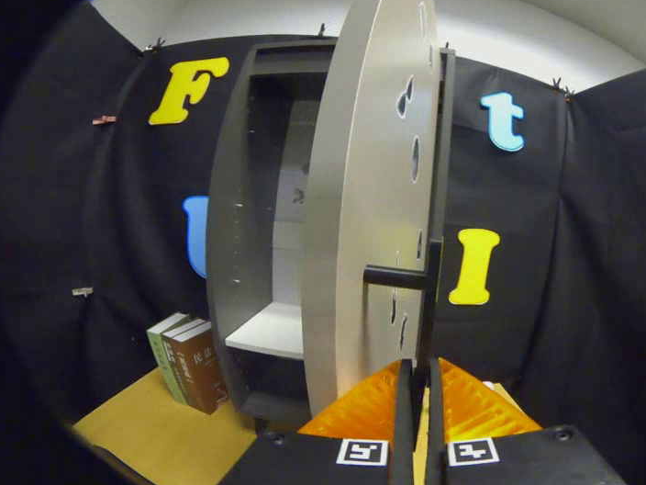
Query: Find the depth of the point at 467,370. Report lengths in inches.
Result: roughly 45.8 in
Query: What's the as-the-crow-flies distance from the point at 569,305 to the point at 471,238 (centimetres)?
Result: roughly 55.4 cm
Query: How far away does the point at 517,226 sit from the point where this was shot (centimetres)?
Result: roughly 110.7 cm
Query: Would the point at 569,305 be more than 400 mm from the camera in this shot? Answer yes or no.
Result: yes
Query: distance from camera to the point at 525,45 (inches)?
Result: roughly 42.9 in
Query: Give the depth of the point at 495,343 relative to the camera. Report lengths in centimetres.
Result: roughly 113.8 cm
